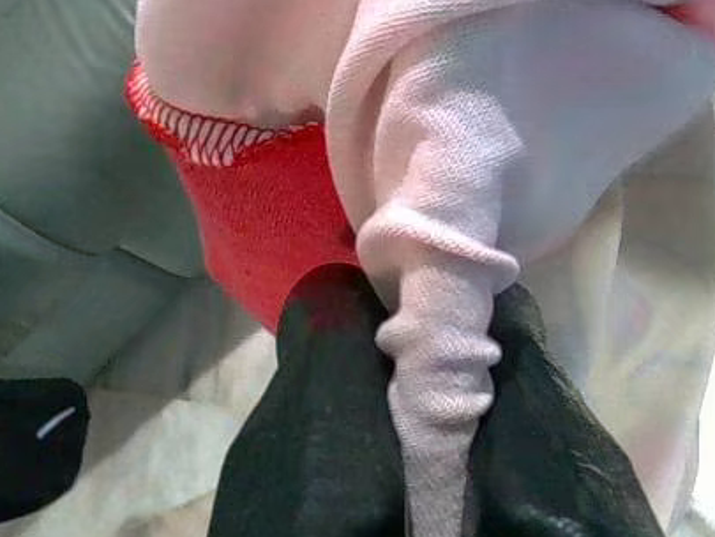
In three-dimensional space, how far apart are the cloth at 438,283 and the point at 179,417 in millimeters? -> roughly 936 mm
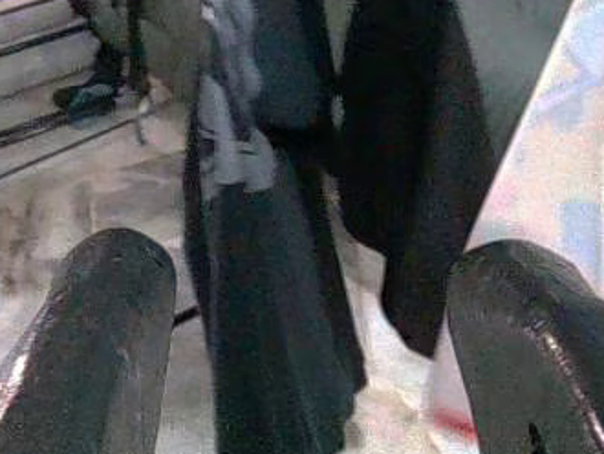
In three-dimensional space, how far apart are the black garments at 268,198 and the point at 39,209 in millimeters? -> roughly 1019 mm
